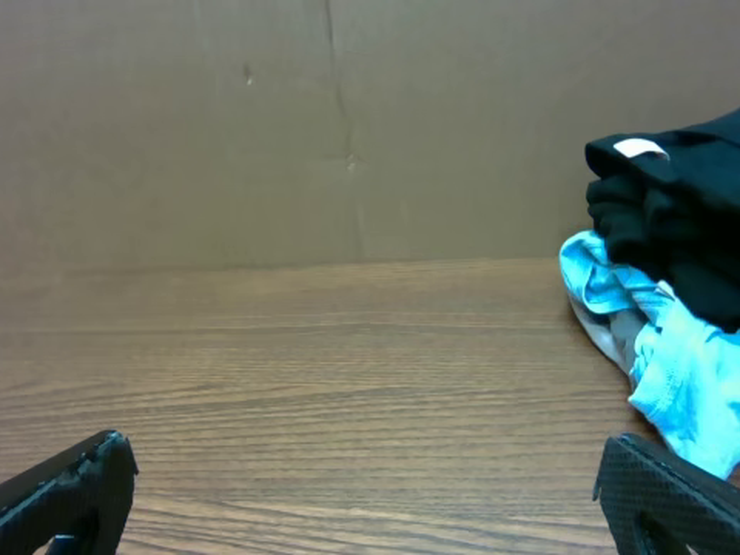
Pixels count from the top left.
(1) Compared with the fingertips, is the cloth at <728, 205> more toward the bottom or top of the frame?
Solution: top
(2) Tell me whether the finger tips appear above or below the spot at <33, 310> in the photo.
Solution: below
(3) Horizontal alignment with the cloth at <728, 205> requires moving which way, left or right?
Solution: right
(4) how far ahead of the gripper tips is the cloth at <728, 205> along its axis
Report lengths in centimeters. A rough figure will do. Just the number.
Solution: 20
